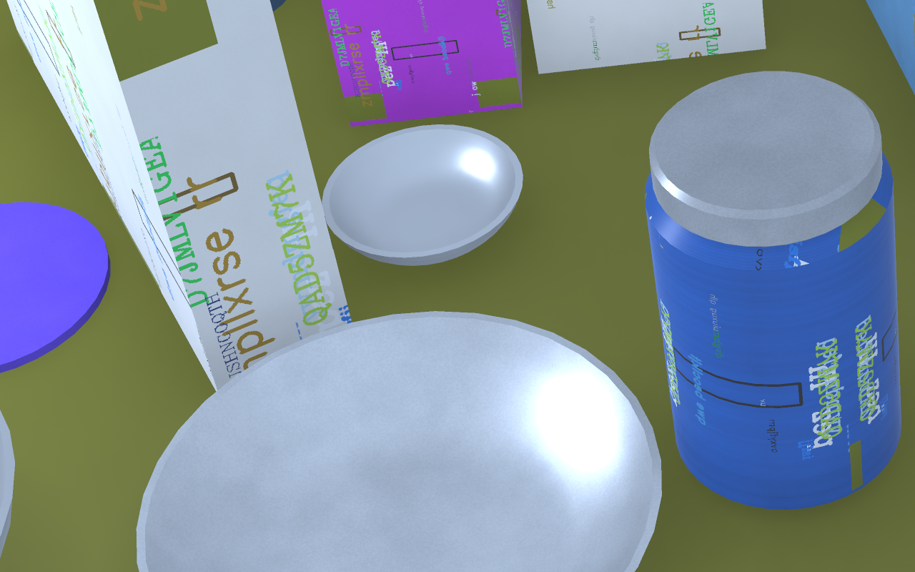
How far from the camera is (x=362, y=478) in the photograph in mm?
818

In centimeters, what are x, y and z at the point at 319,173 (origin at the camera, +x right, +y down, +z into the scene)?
(-5.7, -4.7, 95.6)

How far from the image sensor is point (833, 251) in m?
0.70

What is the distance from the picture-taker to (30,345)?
2.946 feet

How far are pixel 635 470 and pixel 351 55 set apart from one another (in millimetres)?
259

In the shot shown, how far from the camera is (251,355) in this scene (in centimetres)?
85.9

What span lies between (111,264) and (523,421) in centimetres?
21.0

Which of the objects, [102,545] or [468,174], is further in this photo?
[468,174]

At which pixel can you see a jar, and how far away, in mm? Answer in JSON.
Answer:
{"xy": [777, 287], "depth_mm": 705}

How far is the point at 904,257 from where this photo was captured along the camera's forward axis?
2.836 feet

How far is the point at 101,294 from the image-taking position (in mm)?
917

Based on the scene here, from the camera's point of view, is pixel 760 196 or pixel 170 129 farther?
pixel 170 129

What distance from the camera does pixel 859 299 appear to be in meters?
0.72

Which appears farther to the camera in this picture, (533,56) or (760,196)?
(533,56)

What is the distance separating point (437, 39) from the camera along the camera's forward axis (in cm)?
94.4

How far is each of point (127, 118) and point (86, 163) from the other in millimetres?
208

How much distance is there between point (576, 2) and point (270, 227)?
0.20 m

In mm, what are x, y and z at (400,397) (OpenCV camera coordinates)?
(-21, 40, 833)
